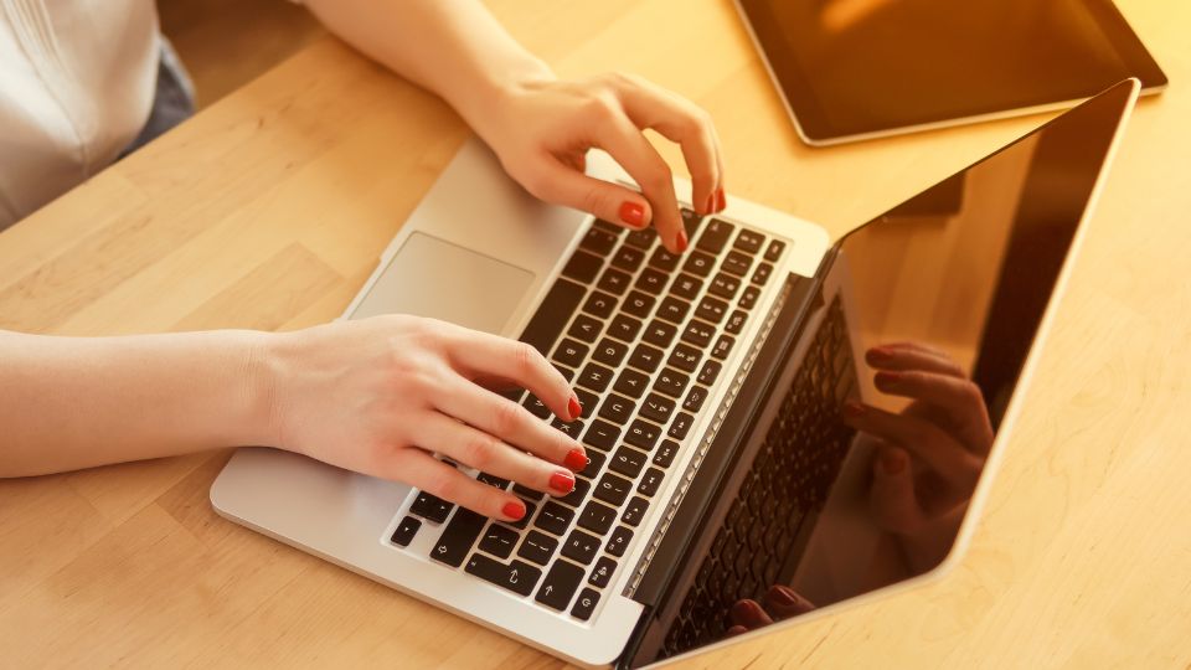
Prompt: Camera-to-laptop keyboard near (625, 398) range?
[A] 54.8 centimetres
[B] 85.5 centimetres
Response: B

